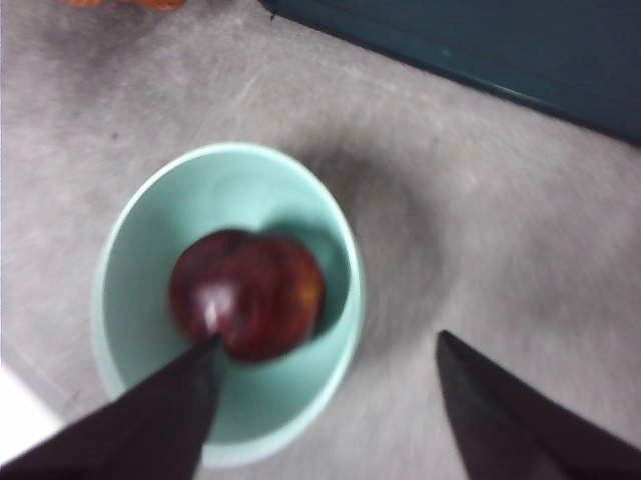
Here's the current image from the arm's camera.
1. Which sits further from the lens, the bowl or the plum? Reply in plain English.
The bowl lies farther out.
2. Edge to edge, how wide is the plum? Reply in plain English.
Approximately 66 mm.
